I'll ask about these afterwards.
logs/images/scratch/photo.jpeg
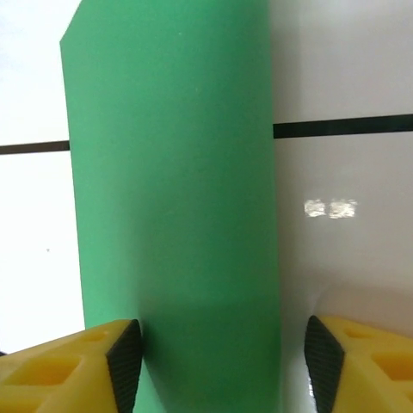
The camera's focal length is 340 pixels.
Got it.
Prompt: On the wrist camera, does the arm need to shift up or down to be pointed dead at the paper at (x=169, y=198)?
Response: up

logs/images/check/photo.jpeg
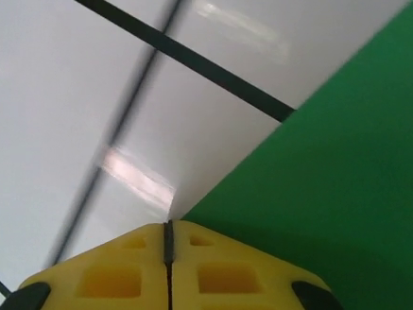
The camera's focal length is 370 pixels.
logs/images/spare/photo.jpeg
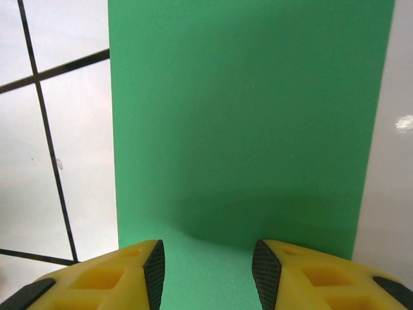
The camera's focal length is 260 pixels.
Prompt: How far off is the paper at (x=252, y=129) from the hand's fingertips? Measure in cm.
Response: 4.6 cm

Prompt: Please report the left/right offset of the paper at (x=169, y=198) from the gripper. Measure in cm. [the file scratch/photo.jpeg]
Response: 1.3 cm left

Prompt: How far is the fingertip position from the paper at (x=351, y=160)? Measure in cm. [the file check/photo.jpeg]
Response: 4.7 cm

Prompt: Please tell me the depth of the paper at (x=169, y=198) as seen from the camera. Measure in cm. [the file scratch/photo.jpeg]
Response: 8.1 cm

